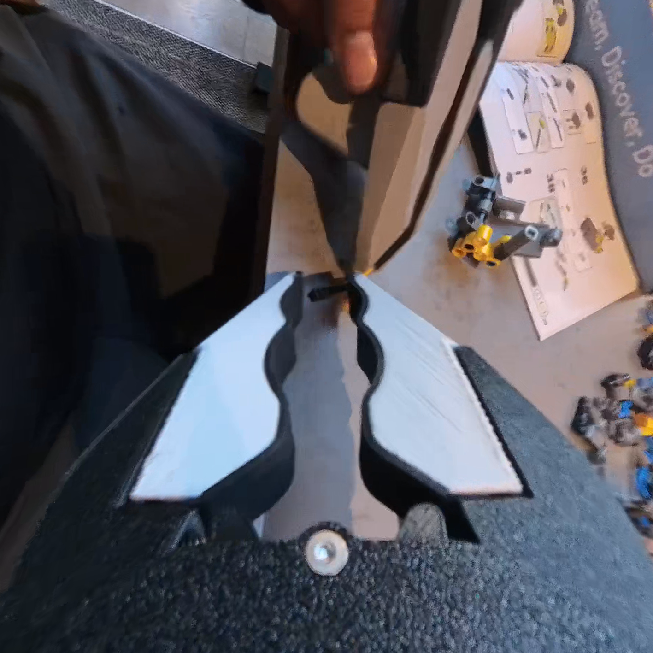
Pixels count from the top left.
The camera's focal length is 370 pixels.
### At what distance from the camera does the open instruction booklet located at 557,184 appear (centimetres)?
~24.6 centimetres

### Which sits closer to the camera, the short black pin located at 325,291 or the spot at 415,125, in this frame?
the spot at 415,125

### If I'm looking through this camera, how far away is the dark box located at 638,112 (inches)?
~9.8 inches

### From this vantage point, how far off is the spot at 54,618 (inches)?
~2.0 inches

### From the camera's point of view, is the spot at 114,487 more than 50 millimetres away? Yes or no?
yes

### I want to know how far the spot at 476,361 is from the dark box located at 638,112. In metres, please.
~0.284 metres

